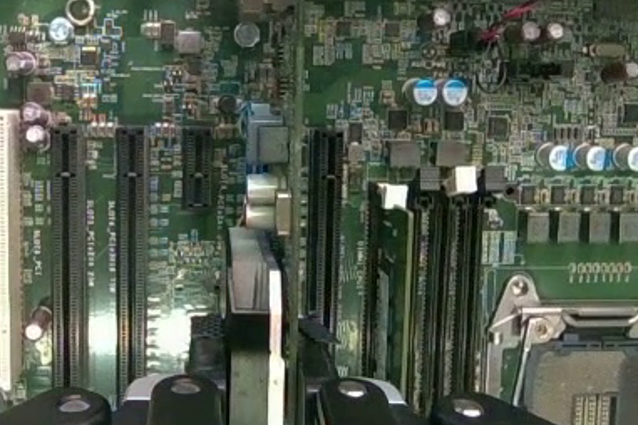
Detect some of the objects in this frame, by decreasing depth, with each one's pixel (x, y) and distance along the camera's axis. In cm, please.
black PCI slot: [325, 153], 21.0 cm
black PCI slot: [196, 143], 21.0 cm
black PCI slot: [131, 144], 20.9 cm
blue silver capacitor: [424, 92], 20.9 cm
black PCI slot: [67, 144], 20.7 cm

